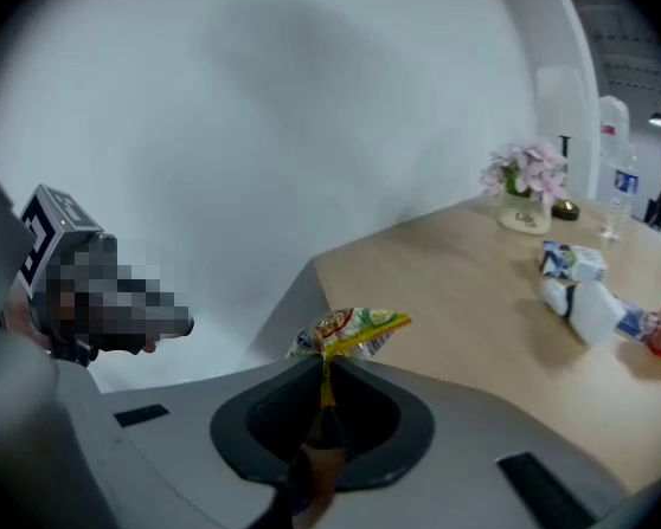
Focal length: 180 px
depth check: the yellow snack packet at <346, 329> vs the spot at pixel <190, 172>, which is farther spot at pixel <190, 172>
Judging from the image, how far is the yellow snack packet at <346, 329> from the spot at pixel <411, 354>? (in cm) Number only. 12.6
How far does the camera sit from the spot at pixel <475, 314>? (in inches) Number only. 7.5
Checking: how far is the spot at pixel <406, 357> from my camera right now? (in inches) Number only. 7.1
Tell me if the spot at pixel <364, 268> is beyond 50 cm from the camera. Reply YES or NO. NO
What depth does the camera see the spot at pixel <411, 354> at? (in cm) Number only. 18.1
